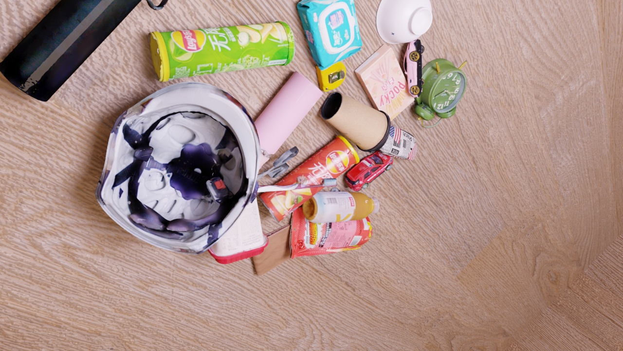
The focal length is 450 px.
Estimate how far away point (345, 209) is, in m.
0.967
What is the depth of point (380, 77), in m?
0.917
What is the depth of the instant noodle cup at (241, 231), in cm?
86.1
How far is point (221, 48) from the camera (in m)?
0.657
